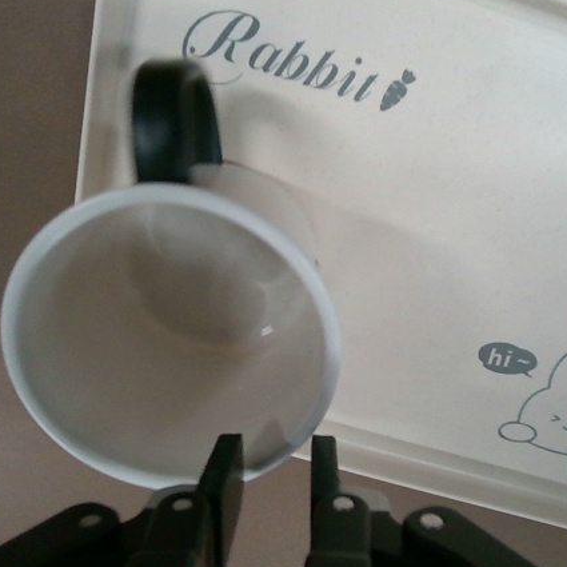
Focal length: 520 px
measured fingertip distance to the cup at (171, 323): 3.7 in
measured fingertip distance to the tray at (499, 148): 5.9 in
